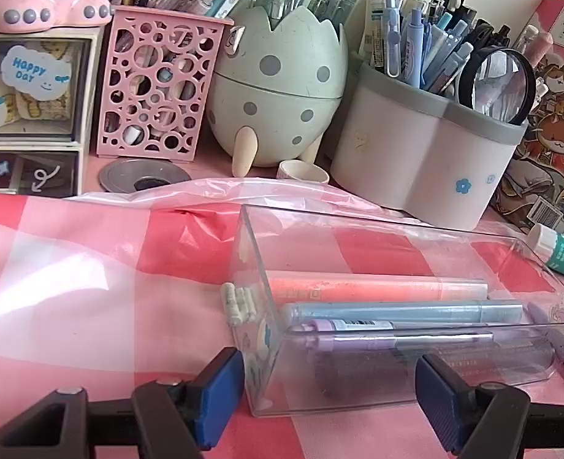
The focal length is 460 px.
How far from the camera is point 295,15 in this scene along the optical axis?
261mm

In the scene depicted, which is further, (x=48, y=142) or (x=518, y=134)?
(x=518, y=134)

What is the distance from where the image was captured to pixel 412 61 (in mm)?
265

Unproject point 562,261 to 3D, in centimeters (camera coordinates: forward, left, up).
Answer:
(30.6, -21.7, -2.2)

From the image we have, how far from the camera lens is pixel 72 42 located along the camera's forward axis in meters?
0.161

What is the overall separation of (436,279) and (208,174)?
6.45 inches

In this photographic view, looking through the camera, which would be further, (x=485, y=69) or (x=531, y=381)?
(x=485, y=69)

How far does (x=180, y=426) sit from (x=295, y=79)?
0.755 feet

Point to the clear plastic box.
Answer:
(387, 232)

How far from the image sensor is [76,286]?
169 mm

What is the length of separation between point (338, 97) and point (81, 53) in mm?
179

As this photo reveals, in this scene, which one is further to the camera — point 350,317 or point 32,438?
point 350,317

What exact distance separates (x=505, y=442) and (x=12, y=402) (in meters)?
0.140

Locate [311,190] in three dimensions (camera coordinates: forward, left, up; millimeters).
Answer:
(289, -19, 25)

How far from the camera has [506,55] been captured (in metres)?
0.272

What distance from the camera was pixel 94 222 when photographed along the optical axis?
0.622 feet

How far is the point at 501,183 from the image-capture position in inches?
15.43

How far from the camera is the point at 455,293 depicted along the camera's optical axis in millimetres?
227
